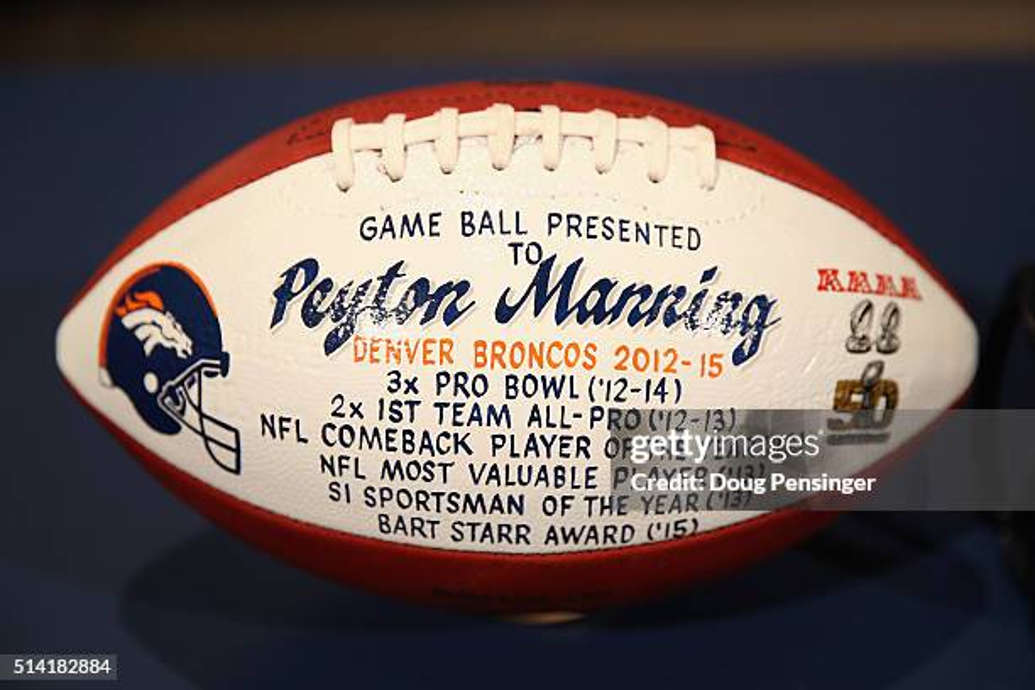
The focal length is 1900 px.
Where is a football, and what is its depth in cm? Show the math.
Position in the image: (496, 334)
Opposite edges: (63, 367), (963, 313)
Span in pixels = sqrt((963 - 63)^2 + (367 - 313)^2) = 902 px
Real span: about 27.8 cm
Depth = focal length * real span / span in pixels = 1900 * 27.8 / 902 = 58.6 cm
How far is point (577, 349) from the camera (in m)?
0.573
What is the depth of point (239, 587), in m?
0.672
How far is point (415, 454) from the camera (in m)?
0.577
